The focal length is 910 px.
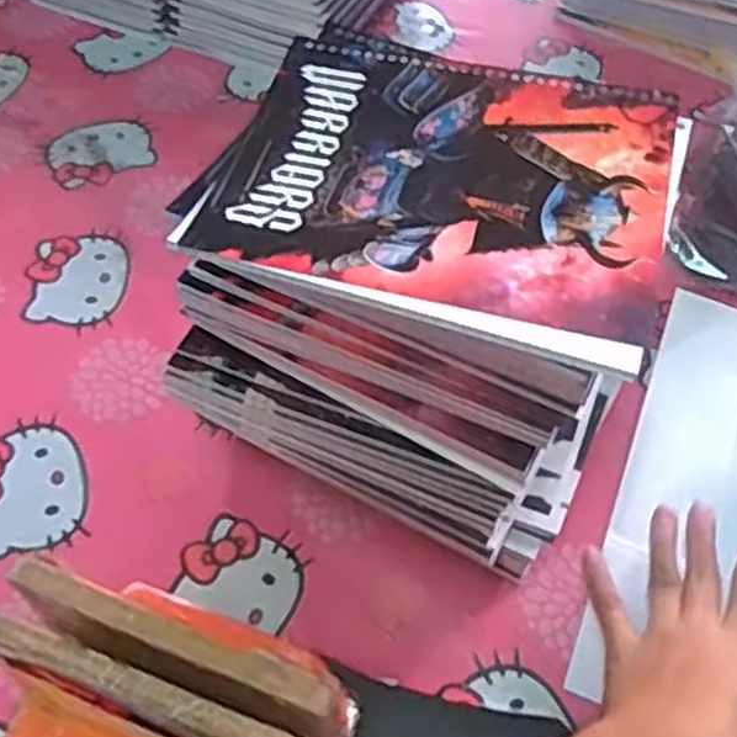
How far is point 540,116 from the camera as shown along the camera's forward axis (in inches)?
16.40

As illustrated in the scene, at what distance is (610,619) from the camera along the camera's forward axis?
492mm

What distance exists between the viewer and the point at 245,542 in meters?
0.56

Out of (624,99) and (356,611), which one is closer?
(624,99)

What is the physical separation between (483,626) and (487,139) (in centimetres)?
27.2

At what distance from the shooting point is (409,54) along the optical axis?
44.2 centimetres

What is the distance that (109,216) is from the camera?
712mm

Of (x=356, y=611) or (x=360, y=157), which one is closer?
(x=360, y=157)

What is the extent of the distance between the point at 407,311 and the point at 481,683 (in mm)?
245

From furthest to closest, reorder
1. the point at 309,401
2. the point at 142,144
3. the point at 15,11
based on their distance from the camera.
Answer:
the point at 15,11 → the point at 142,144 → the point at 309,401

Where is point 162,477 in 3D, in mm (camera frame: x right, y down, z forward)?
(-124, 62, 592)

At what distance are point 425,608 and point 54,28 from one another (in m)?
0.64

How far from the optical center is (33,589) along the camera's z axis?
17.58 inches

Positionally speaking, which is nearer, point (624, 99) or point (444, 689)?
point (624, 99)

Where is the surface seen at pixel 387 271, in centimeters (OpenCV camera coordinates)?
(0.8, -4.1, 37.4)

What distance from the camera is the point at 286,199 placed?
1.316ft

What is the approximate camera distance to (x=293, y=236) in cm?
38.9

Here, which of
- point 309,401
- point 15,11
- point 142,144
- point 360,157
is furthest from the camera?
point 15,11

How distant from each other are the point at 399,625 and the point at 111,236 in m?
0.37

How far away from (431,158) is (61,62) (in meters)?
0.54

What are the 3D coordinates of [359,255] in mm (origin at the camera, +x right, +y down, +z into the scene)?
(-3, -48, 380)

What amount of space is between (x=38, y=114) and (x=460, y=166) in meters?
0.51

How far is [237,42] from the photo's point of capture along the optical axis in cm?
79.6
